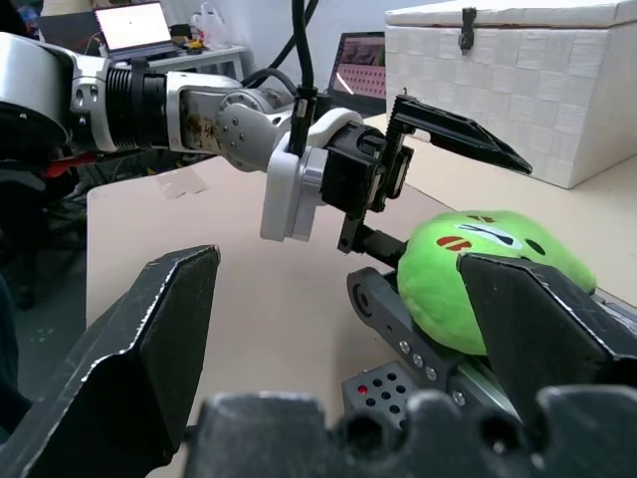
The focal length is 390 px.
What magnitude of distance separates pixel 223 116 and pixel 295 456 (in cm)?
25.5

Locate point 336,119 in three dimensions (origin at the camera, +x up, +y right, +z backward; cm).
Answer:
(7.0, 1.5, -23.3)

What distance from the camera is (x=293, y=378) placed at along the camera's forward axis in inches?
10.36

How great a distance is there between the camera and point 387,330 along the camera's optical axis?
0.232m

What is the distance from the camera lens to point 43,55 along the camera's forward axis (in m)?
0.248

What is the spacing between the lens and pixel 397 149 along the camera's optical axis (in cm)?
24.2

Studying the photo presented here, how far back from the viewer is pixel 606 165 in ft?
1.578

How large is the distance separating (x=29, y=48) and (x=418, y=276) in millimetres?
269

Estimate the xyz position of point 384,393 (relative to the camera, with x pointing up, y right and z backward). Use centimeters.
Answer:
(-8.9, 4.2, -22.4)

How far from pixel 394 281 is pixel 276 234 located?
0.080 meters

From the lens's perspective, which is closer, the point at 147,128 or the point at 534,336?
the point at 534,336

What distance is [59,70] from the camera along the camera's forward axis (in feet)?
0.838

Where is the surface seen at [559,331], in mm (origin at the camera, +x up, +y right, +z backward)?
(-16, 42, -67)

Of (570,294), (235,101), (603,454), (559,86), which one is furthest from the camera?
(559,86)

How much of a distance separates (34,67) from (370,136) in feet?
0.691

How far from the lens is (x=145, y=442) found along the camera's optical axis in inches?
2.60

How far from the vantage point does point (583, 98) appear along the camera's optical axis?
0.395m

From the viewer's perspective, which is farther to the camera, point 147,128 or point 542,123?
point 542,123

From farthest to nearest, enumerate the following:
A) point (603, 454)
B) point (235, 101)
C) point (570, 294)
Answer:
point (235, 101)
point (570, 294)
point (603, 454)

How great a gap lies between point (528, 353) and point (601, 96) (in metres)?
0.446

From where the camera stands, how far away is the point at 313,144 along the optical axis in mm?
222

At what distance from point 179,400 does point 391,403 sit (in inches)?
6.73

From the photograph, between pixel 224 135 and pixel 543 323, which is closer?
pixel 543 323
